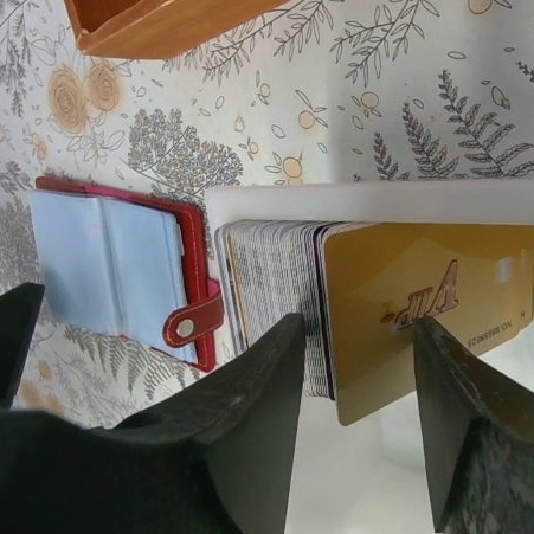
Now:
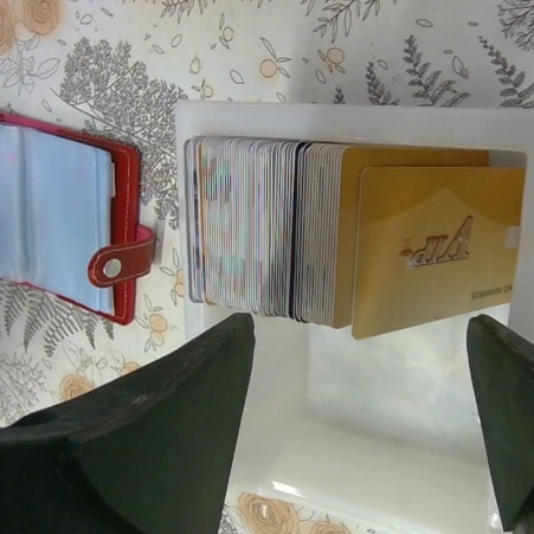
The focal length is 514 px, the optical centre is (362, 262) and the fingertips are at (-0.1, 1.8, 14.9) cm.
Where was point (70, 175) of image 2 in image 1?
[144, 239]
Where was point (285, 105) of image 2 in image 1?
[307, 186]
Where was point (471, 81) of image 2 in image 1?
[514, 111]
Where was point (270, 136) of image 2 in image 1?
[293, 219]
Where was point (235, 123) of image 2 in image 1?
[260, 208]
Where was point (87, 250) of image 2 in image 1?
[166, 307]
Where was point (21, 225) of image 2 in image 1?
[112, 286]
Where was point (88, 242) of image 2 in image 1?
[166, 299]
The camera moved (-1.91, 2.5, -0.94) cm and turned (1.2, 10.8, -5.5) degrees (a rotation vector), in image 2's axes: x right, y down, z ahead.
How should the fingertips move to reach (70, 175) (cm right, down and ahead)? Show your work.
Match in image 1: (144, 239)
Lens distortion: small
Corrected for the turn = (144, 239) rotated by (-1.2, -10.8, 5.5) degrees = (22, 220)
Disparity in x = 22 - 70 = -48 px
Pixels from centre = 22 - 362 = -340 px
Depth = (focal length · move right - pixels from centre · move ahead) / disparity = (514 · (-1.91) - (-340) · (-0.94)) / (-48) = (-981.74 - 319.6) / (-48) = -1301.34 / (-48) = 27.1 cm
Right of the camera ≈ -15.6 cm
Down from the camera ≈ -4.6 cm
Offset = (right, down, depth) - fingertips = (-15.6, -4.6, 27.1) - (-0.1, 1.8, 14.9) = (-15.5, -6.4, 12.2) cm
Would the fingertips close on that exact spot? no
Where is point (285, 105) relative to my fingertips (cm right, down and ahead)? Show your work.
Match in image 1: (307, 186)
Lens distortion: small
Corrected for the turn = (307, 186) rotated by (-1.2, -10.8, 5.5) degrees = (214, 184)
Disparity in y = 184 - 105 = 79 px
Pixels from centre = 184 - 262 = -78 px
Depth = (focal length · move down - pixels from centre · move ahead) / disparity = (514 · 2.5 - (-78) · (-0.94)) / 79 = (1285 - 73.32) / 79 = 1211.68 / 79 = 15.3 cm
Right of the camera = (x - centre x) · depth / focal length = (285 - 362) · 15.3 / 514 = -2.3 cm
Down from the camera = (y - centre y) · depth / focal length = (105 - 262) · 15.3 / 514 = -4.7 cm
Offset = (right, down, depth) - fingertips = (-2.3, -4.7, 15.3) - (-0.1, 1.8, 14.9) = (-2.2, -6.5, 0.4) cm
Would the fingertips close on that exact spot? no
